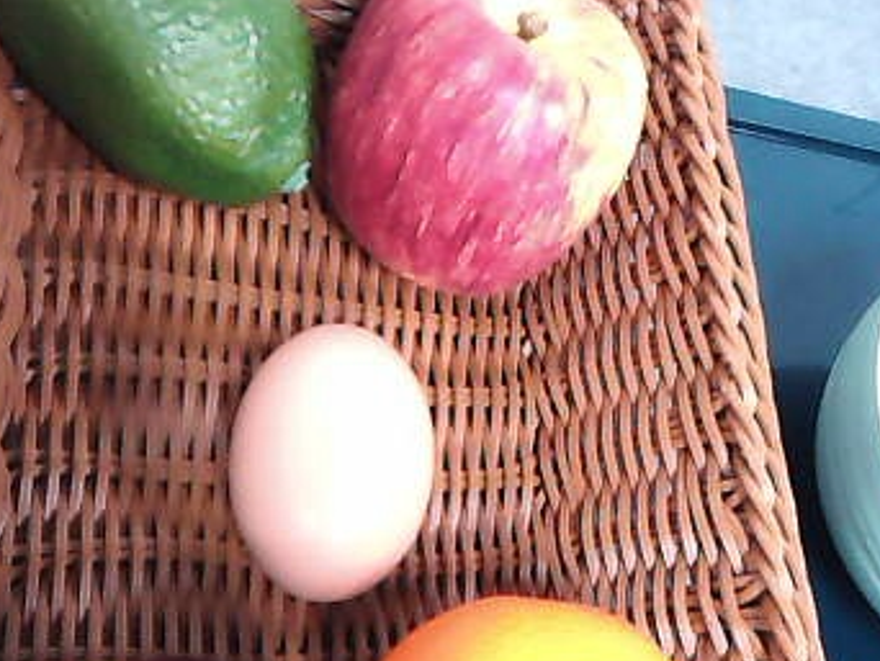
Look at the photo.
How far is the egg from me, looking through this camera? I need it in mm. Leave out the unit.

239

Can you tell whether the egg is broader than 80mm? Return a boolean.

false

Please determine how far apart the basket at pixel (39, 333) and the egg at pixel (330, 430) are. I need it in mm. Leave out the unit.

74

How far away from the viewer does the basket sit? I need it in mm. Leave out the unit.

261

